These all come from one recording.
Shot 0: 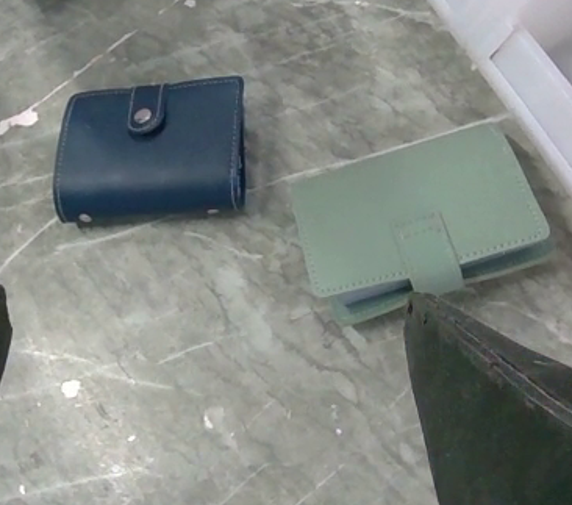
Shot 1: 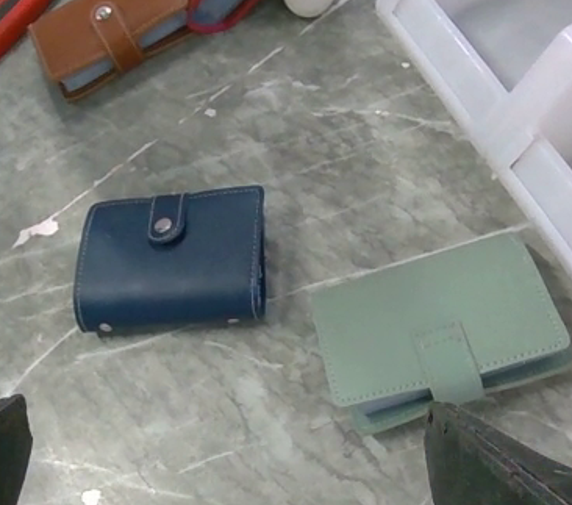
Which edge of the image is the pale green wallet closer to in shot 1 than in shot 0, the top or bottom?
Bottom.
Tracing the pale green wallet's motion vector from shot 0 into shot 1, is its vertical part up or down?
Down.
